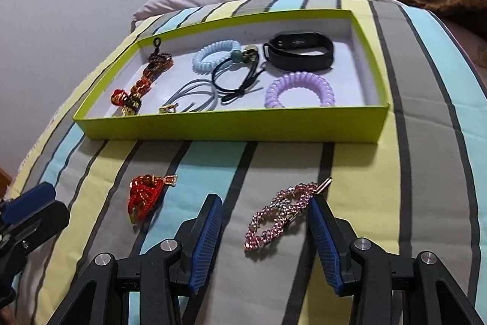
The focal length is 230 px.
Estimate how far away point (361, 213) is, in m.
0.116
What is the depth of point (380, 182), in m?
0.124
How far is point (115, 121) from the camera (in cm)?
16.2
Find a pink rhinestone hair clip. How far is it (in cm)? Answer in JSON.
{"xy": [281, 215], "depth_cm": 12.1}
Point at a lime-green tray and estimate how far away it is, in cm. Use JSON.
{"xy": [227, 125], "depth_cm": 14.7}
